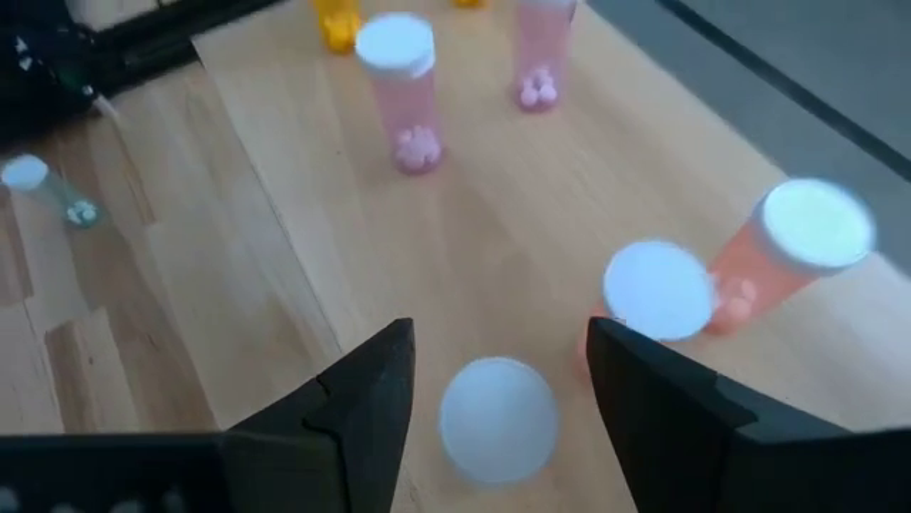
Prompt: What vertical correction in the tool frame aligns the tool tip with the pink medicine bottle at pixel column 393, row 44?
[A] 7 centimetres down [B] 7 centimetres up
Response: B

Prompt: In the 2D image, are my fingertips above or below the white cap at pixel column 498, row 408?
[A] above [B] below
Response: A

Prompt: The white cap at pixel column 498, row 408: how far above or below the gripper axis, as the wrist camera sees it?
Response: 1 centimetre down

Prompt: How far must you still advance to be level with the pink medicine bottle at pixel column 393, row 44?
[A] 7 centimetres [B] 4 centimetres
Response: A

